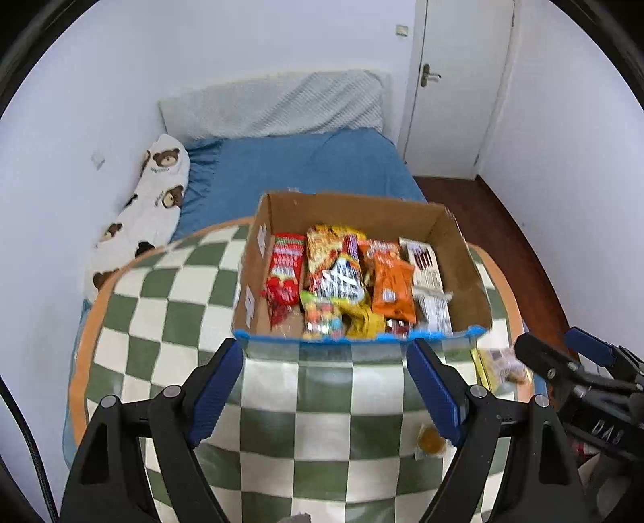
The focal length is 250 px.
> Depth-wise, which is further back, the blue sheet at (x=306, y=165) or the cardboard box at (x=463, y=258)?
The blue sheet
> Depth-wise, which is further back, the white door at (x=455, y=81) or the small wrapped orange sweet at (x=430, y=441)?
The white door
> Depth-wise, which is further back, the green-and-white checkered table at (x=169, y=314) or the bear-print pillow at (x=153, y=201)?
The bear-print pillow
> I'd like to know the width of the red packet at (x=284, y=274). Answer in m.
0.056 m
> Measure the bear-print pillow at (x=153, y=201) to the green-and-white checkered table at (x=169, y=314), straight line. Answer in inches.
37.4 in
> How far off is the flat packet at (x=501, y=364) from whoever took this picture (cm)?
31.0 cm
